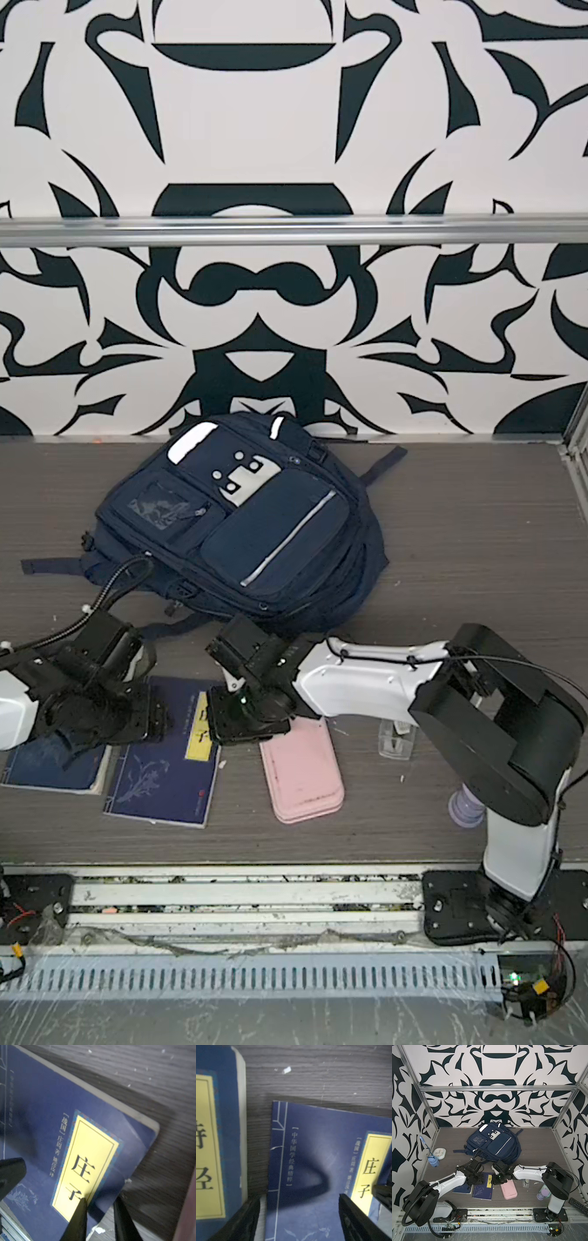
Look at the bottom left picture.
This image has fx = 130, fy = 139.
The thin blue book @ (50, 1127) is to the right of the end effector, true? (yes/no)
No
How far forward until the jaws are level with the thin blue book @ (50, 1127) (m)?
0.025 m
